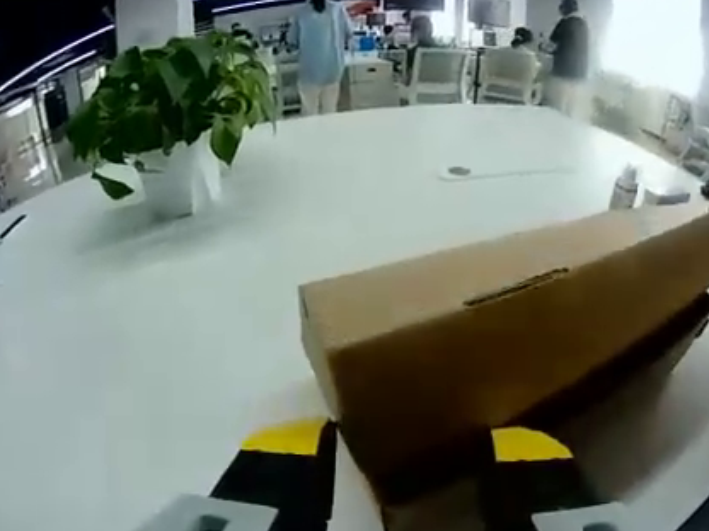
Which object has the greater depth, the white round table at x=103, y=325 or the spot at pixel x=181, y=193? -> the spot at pixel x=181, y=193
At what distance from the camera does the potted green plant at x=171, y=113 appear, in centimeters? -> about 41.6 centimeters
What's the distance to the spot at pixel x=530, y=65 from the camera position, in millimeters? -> about 2493 millimeters
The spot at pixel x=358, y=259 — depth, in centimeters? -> about 41.8 centimeters
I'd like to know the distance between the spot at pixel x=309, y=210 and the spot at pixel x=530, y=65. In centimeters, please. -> about 300.6 centimeters
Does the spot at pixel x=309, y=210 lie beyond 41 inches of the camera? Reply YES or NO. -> NO
